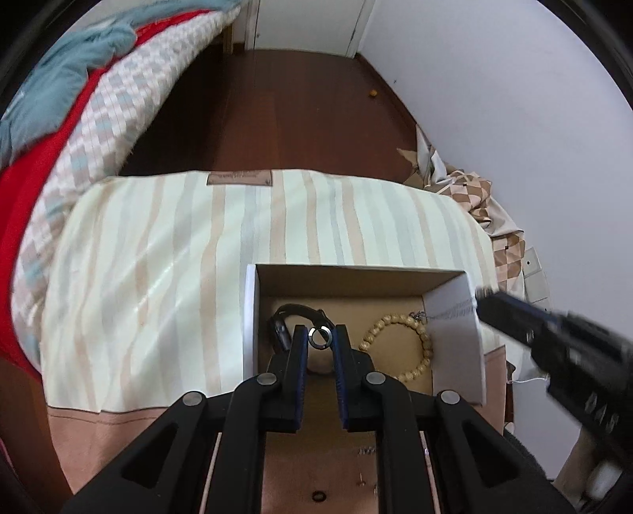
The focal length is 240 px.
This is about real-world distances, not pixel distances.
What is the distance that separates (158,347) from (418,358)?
0.789 feet

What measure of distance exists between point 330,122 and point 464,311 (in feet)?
3.66

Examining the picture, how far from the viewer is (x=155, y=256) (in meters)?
0.19

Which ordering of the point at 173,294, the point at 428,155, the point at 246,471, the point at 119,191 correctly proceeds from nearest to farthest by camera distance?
1. the point at 246,471
2. the point at 173,294
3. the point at 119,191
4. the point at 428,155

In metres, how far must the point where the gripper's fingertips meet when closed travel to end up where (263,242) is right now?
0.12

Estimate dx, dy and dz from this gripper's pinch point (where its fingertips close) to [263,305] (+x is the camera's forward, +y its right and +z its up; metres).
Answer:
(0.070, -0.046, 0.003)

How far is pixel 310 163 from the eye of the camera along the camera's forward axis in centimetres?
88.1

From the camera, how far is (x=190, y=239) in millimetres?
210

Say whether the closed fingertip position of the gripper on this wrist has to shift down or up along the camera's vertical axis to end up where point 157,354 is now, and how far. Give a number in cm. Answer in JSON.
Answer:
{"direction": "down", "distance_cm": 3.5}

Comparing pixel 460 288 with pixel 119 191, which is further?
pixel 119 191

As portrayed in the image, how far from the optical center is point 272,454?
6.28 inches

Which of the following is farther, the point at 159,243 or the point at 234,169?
the point at 234,169

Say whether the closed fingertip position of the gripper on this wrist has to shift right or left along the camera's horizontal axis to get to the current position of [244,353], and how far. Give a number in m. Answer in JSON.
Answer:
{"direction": "left", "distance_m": 0.041}

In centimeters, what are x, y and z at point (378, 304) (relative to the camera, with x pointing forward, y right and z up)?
(22.9, 5.8, -3.5)

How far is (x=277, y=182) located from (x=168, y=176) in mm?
135

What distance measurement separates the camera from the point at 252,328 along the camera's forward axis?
0.13 meters

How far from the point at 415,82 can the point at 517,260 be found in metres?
1.11

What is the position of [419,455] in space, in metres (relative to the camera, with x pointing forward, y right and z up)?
(0.044, 0.026, -0.047)

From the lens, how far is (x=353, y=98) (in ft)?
3.84

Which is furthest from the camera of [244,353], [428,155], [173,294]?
[428,155]

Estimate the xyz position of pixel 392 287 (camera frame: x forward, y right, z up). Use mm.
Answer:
(205, 65, -17)

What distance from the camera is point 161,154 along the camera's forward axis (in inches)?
29.75

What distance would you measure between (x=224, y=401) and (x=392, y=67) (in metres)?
1.81

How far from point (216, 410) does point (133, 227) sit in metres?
0.23

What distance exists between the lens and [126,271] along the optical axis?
0.594ft

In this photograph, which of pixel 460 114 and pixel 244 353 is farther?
pixel 460 114

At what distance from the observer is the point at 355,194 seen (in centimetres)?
27.4
